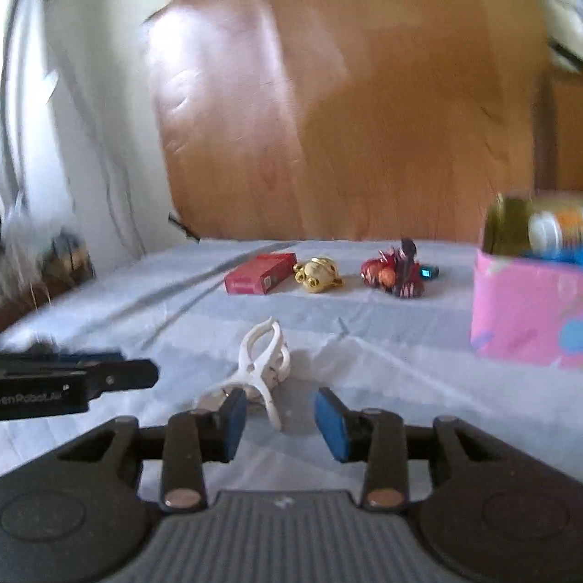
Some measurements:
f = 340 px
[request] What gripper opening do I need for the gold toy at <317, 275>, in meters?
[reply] ~0.048 meters
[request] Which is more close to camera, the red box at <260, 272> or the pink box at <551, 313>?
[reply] the pink box
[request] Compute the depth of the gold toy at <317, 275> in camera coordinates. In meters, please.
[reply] ~0.356 meters
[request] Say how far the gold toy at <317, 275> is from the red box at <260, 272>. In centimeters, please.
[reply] ~7.3 centimeters
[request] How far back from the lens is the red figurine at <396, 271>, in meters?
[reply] ~0.307 meters
